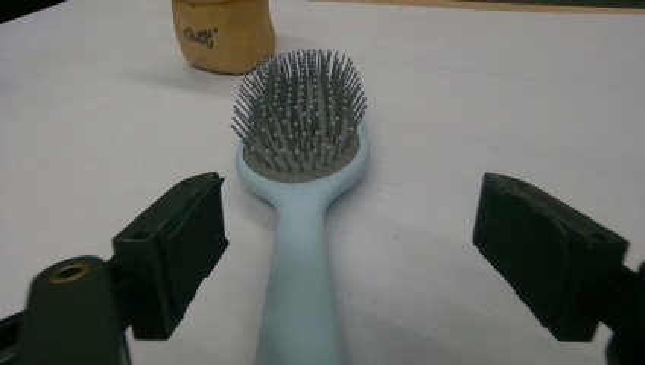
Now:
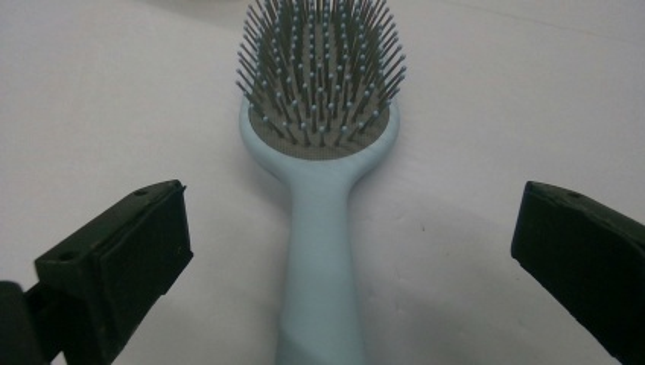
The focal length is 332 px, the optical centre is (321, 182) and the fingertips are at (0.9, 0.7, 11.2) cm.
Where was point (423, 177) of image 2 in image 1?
[395, 196]
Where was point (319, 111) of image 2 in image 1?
[297, 141]
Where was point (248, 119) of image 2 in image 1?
[242, 157]
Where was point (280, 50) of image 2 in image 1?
[265, 100]
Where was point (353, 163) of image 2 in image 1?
[329, 183]
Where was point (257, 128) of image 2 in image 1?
[249, 162]
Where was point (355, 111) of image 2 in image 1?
[327, 140]
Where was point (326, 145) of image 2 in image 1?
[305, 170]
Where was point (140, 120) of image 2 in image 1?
[155, 170]
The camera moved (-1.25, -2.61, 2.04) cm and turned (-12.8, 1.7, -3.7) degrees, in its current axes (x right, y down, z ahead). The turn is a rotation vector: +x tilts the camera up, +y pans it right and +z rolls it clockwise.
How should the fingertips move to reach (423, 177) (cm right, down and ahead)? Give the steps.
Same point in image 1: (395, 196)
Lens distortion: small
Without the rotation = (395, 196) rotated by (12.8, -1.7, 3.7) degrees = (387, 126)
Disparity in y = 126 - 177 = -51 px
Pixels from centre = 126 - 182 = -56 px
Depth = (focal length * move down - pixels from centre * move ahead) / disparity = (332 * (-2.61) - (-56) * 2.04) / (-51) = (-866.52 - (-114.24)) / (-51) = -752.28 / (-51) = 14.8 cm
Right of the camera = (x - centre x) * depth / focal length = (423 - 321) * 14.8 / 332 = 4.5 cm
Down from the camera = (y - centre y) * depth / focal length = (177 - 182) * 14.8 / 332 = -0.2 cm
From the fingertips = (right, down, depth) - fingertips = (4.5, -0.2, 14.8) - (0.9, 0.7, 11.2) = (3.6, -0.9, 3.6) cm
If I closed now, would that point be between the fingertips? no
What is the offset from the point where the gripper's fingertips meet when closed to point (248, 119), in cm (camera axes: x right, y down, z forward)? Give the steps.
Same point in image 1: (242, 157)
Lens distortion: small
Without the rotation = (242, 157) rotated by (12.8, -1.7, 3.7) degrees = (232, 74)
Disparity in y = 74 - 119 = -45 px
Pixels from centre = 74 - 182 = -108 px
Depth = (focal length * move down - pixels from centre * move ahead) / disparity = (332 * (-2.61) - (-108) * 2.04) / (-45) = (-866.52 - (-220.32)) / (-45) = -646.2 / (-45) = 14.4 cm
Right of the camera = (x - centre x) * depth / focal length = (248 - 321) * 14.4 / 332 = -3.2 cm
Down from the camera = (y - centre y) * depth / focal length = (119 - 182) * 14.4 / 332 = -2.7 cm
From the fingertips = (right, down, depth) - fingertips = (-3.2, -2.7, 14.4) - (0.9, 0.7, 11.2) = (-4.1, -3.4, 3.2) cm
If I closed now, would that point be between the fingertips? no
